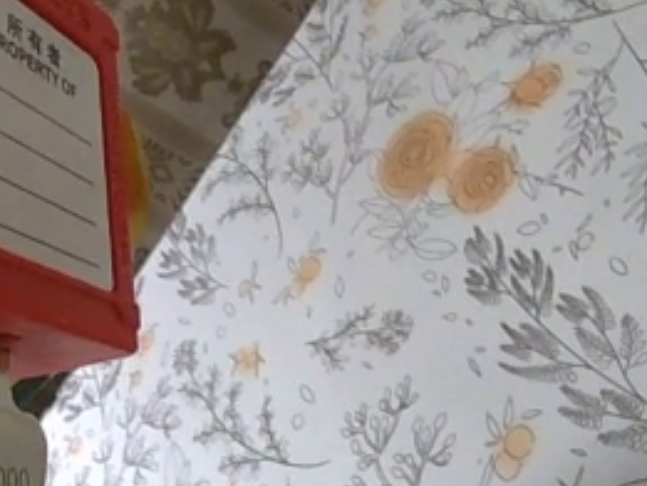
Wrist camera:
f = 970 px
**hey which is further back, point (x=276, y=321) or point (x=1, y=405)**
Point (x=276, y=321).

**hey which is further back, point (x=172, y=442) or point (x=92, y=164)**
Point (x=172, y=442).

**hey which is further back, point (x=256, y=169) or point (x=494, y=120)**
Point (x=256, y=169).

**Let me know the depth of point (x=363, y=472). Write numbers in words.**
Thirty-five centimetres.

**For the log: distance between point (x=363, y=472) and point (x=172, y=442)? Write numbers in words.**
Twelve centimetres.

